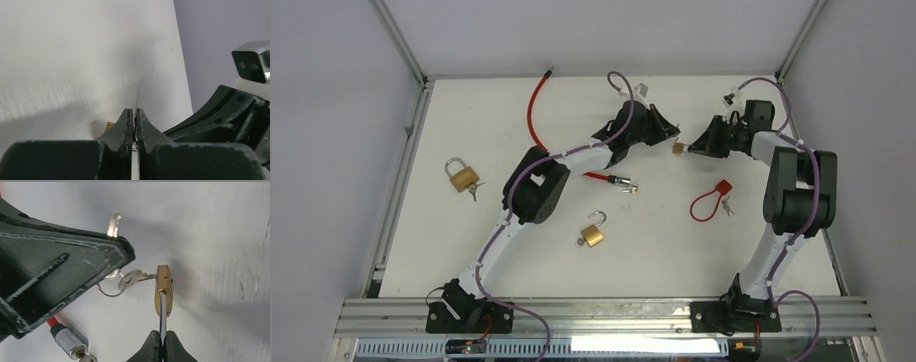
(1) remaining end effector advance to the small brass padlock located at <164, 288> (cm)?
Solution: 2.8 cm
